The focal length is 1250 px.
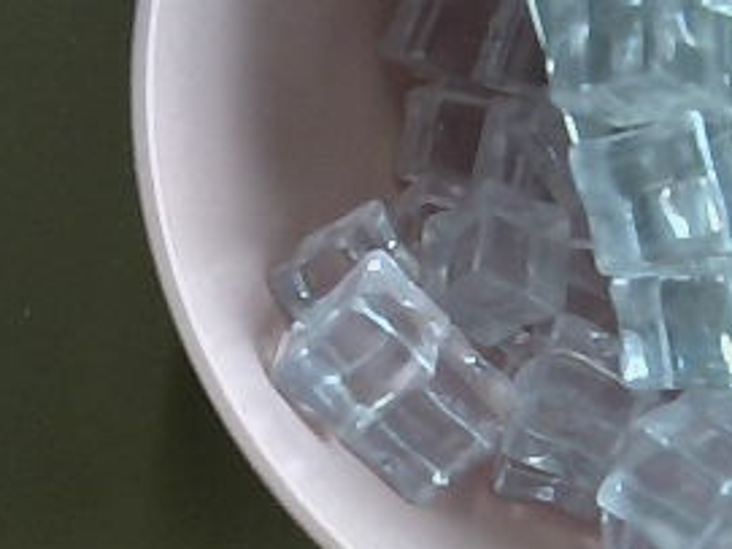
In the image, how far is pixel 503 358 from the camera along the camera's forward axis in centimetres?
24.6

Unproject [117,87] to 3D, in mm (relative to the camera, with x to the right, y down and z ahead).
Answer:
(-60, -44, 301)

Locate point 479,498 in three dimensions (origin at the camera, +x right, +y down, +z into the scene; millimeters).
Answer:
(23, 46, 253)

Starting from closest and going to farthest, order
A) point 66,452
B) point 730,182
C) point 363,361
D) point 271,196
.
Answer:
1. point 730,182
2. point 363,361
3. point 271,196
4. point 66,452

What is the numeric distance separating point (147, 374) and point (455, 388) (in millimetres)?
95

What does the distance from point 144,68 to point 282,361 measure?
0.06 m

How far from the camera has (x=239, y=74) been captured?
0.767ft

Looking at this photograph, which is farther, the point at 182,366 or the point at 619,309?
the point at 182,366

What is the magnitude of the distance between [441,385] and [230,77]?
0.224 feet

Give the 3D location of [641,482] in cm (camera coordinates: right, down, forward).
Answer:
(4.8, 3.6, 21.9)

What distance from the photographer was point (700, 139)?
20.6cm

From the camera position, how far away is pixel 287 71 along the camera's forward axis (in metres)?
0.25

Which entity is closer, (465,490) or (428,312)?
(428,312)

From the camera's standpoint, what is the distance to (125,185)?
300 millimetres

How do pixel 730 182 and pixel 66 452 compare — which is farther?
pixel 66 452

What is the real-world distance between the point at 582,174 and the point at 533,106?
0.03 m

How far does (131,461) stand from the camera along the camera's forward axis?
0.30 metres

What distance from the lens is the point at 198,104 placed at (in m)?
0.22

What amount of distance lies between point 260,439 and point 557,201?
0.08 meters

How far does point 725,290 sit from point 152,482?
14.9 centimetres

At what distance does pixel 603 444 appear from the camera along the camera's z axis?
0.23 meters

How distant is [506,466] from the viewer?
0.837ft

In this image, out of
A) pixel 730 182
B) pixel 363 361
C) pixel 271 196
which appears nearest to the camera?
pixel 730 182
